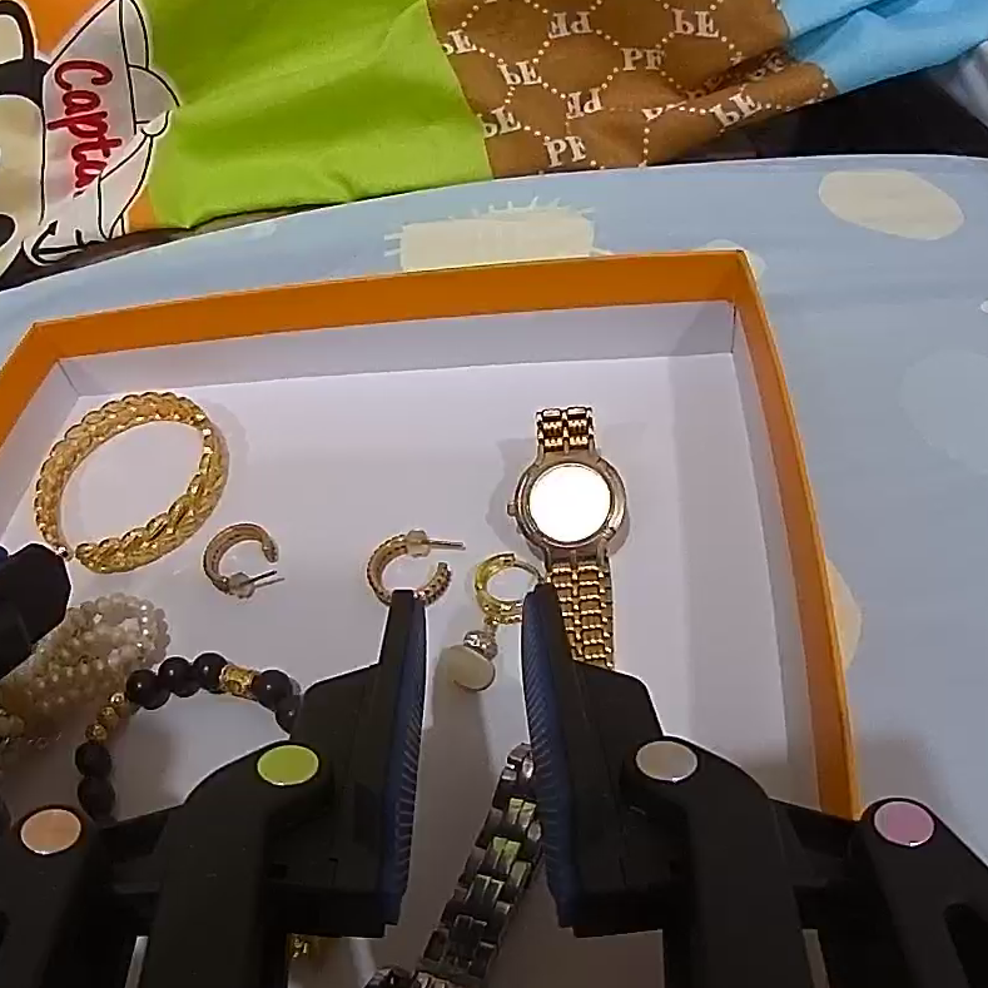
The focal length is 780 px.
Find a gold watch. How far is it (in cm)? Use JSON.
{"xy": [567, 507], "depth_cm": 15.5}
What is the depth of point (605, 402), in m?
0.185
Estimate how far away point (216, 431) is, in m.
0.198
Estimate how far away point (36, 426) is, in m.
0.209
